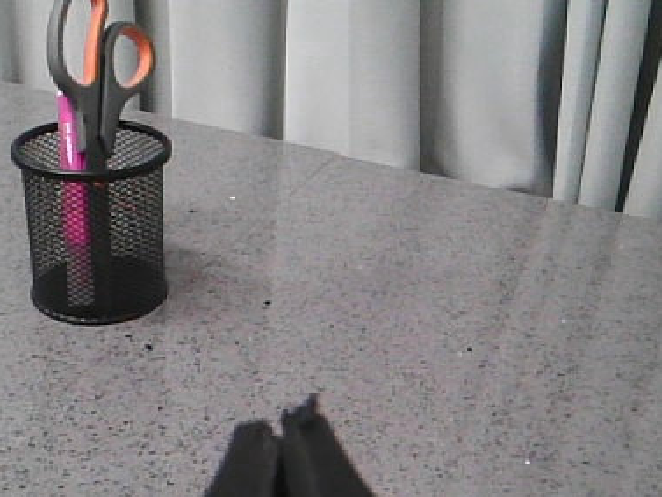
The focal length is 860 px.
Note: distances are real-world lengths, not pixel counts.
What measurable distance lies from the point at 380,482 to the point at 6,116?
0.554 metres

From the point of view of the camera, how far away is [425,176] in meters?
0.728

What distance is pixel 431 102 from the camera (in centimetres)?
76.7

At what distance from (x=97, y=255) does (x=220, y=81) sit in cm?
36.3

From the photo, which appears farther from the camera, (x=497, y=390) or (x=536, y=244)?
(x=536, y=244)

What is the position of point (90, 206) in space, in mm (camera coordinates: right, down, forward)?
(-128, -22, 451)

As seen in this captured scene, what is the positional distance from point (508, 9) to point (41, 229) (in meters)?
0.432

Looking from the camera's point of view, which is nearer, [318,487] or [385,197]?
[318,487]

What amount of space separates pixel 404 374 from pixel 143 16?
0.509 metres

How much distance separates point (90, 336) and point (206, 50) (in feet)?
1.264

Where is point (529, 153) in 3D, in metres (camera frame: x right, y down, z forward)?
(0.171, -0.082, 0.756)

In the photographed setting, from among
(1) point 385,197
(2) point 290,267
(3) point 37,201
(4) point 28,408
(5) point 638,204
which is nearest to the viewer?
(4) point 28,408

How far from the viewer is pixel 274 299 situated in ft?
1.736

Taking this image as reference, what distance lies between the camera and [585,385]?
474 mm

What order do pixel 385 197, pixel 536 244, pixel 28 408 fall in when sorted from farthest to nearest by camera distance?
pixel 385 197 > pixel 536 244 > pixel 28 408

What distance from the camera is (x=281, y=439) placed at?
0.105 m

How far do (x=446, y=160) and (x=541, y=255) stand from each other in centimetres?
20.1

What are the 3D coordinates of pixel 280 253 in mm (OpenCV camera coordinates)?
(-35, 4, 585)

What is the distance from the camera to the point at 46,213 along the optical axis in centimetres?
45.3

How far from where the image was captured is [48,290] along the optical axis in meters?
0.477

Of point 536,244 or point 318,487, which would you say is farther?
point 536,244

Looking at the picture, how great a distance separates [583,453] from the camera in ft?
1.386

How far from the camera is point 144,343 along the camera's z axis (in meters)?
0.475
